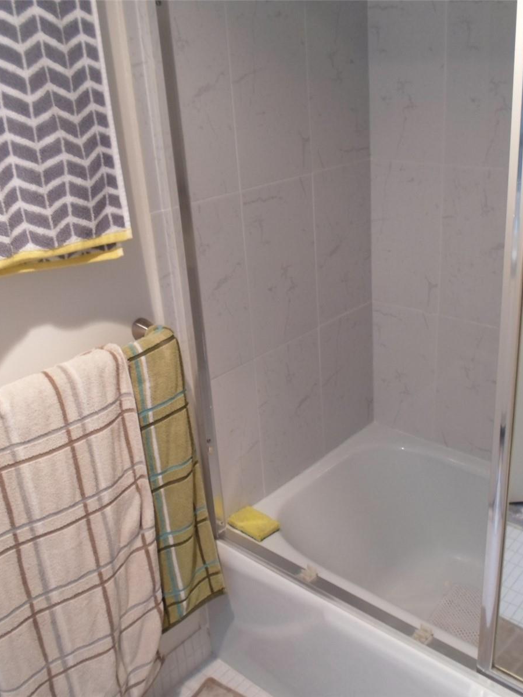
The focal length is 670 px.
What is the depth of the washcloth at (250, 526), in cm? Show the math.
Edge pixels: (233, 513), (273, 534)
True size ≈ 11.2 cm
Size in pixels = √((273 − 233)² + (534 − 513)²) = 45 px
Depth = focal length × true size / size in pixels = 670 × 11.2 / 45 = 166.8 cm
